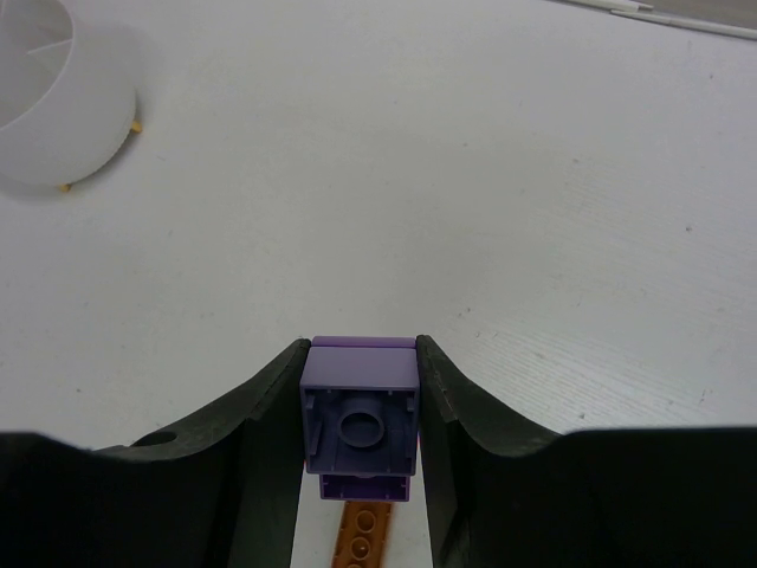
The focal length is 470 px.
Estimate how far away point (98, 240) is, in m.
0.420
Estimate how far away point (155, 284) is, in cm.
39.5
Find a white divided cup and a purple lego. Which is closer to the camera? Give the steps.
White divided cup: at (66, 101), depth: about 36.6 cm
Purple lego: at (358, 385), depth: about 12.2 cm
Depths: 12.2 < 36.6
Closer to the camera: purple lego
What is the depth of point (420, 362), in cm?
12.3
